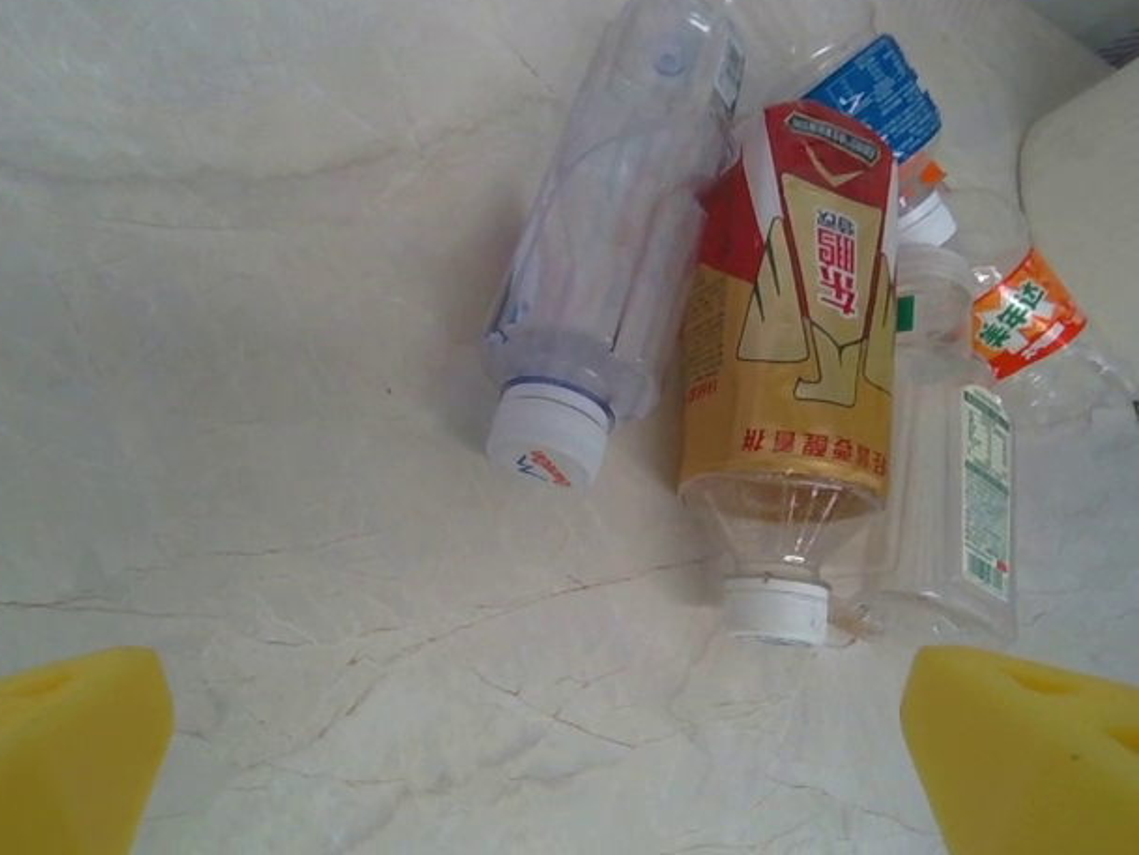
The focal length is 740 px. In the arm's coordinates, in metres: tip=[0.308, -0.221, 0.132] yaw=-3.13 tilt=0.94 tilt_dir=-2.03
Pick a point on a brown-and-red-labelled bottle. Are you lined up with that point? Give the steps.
Brown-and-red-labelled bottle: pixel (788, 332)
Going straight down, the gripper lands at: (297, 680)
Offset right in the image: about 0.121 m
Offset up in the image: about 0.099 m
Image right, in the arm's axes = (cos(yaw), sin(yaw)) = (cos(-3.13), sin(-3.13)) = (-1.000, -0.012)
Image up, in the arm's axes = (-sin(yaw), cos(yaw)) = (0.012, -1.000)
Move = offset right * image right + offset up * image up = 0.121 * (-1.000, -0.012) + 0.099 * (0.012, -1.000) = (-0.120, -0.100) m
Goal = tip + move = (0.308, -0.221) + (-0.120, -0.100) = (0.188, -0.321) m
Length of the move = sqrt((-0.120)^2 + (-0.100)^2) = 0.156 m
Lined up (within 0.02 m)? 0.156 >= 0.02, so no
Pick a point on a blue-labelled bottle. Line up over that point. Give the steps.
Blue-labelled bottle: pixel (872, 85)
Going straight down, the gripper lands at: (297, 680)
Offset right in the image: about 0.184 m
Offset up in the image: about 0.219 m
Image right, in the arm's axes = (cos(yaw), sin(yaw)) = (cos(-3.13), sin(-3.13)) = (-1.000, -0.012)
Image up, in the arm's axes = (-sin(yaw), cos(yaw)) = (0.012, -1.000)
Move = offset right * image right + offset up * image up = 0.184 * (-1.000, -0.012) + 0.219 * (0.012, -1.000) = (-0.181, -0.221) m
Goal = tip + move = (0.308, -0.221) + (-0.181, -0.221) = (0.127, -0.442) m
Length of the move = sqrt((-0.181)^2 + (-0.221)^2) = 0.286 m
Lined up before moving (within 0.02 m)? 0.286 >= 0.02, so no
